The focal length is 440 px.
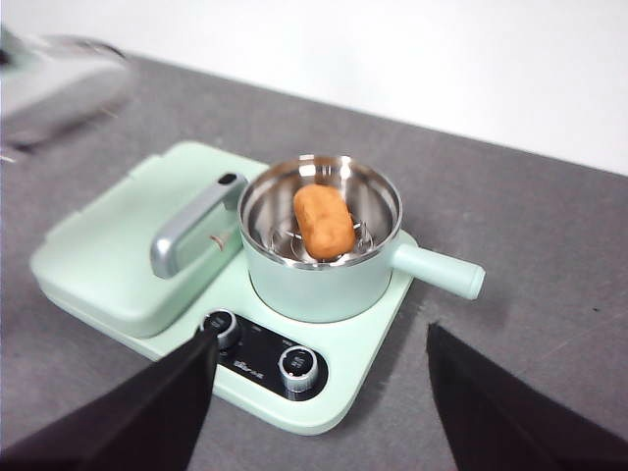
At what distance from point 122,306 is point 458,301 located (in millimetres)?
356

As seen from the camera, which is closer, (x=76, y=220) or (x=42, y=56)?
(x=42, y=56)

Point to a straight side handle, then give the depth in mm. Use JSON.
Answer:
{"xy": [442, 270], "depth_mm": 392}

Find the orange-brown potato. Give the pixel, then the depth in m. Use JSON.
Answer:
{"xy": [324, 221], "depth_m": 0.406}

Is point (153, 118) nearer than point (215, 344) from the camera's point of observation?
No

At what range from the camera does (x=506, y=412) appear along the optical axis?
0.258 feet

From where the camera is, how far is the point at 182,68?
937 mm

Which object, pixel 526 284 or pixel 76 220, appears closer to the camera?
pixel 76 220

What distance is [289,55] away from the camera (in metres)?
0.819

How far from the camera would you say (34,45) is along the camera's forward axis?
313mm

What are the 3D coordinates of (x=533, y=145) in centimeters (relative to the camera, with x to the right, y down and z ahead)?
(34.2, -14.3, 72.0)

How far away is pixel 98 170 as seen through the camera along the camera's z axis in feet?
2.257

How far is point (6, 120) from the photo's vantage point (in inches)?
11.39

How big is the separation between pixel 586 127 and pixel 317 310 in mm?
530

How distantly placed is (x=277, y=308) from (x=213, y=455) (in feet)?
0.456

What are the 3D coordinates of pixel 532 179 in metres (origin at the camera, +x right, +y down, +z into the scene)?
(0.318, -0.083, 0.671)

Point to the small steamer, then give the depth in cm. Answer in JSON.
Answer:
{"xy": [285, 241], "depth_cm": 45.2}

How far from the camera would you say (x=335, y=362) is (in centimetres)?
39.6

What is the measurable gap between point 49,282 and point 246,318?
19.6cm

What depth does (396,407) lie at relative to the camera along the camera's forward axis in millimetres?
422
